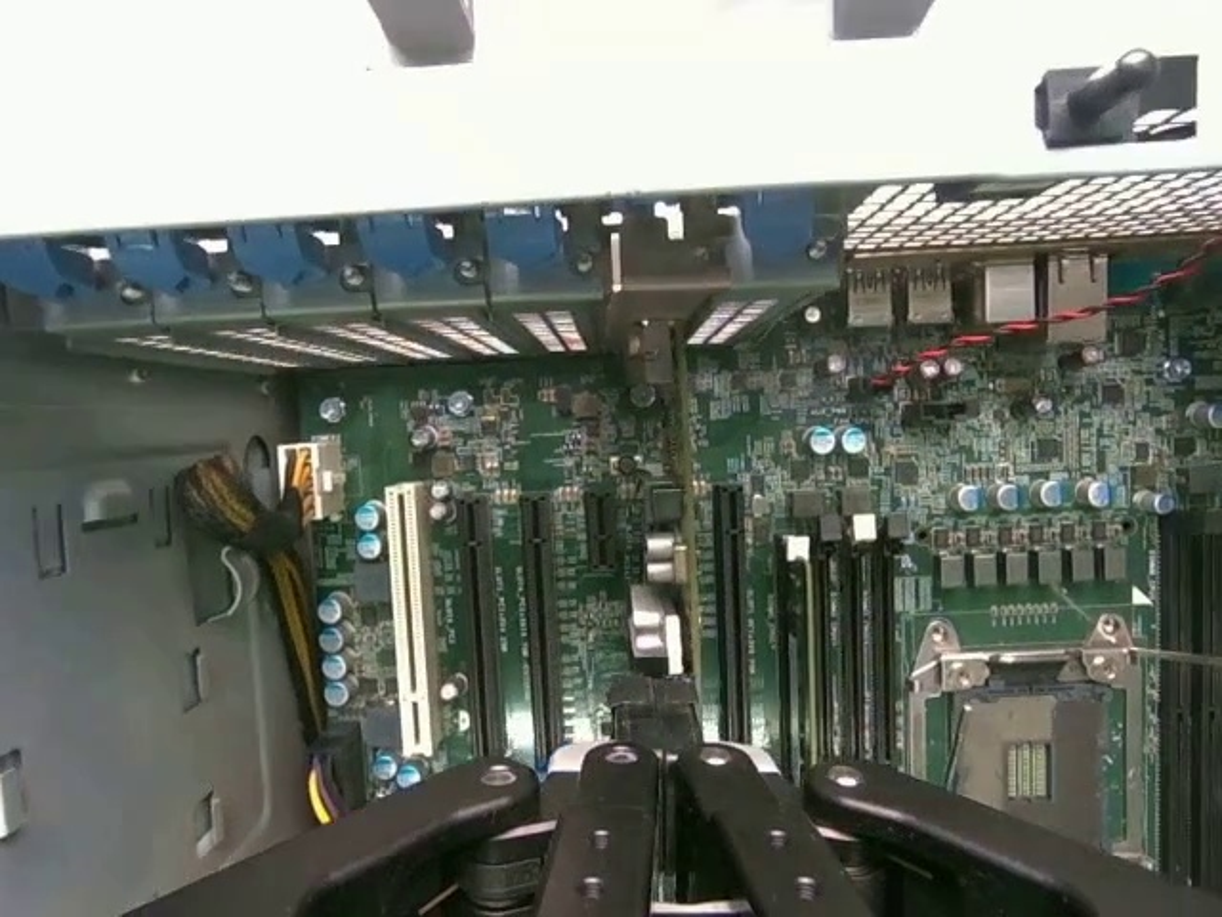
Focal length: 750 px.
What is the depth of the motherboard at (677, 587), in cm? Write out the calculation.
Actual size ≈ 28.7 cm
Endpoints: (317, 597), (1199, 573)
Size in the image = sqrt((1199 - 317)^2 + (597 - 573)^2) = 882 px
Distance = focal length * actual size / size in the image = 750 * 28.7 / 882 = 24.4 cm
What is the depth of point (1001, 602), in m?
0.243
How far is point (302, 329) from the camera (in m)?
0.152
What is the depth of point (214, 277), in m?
0.132
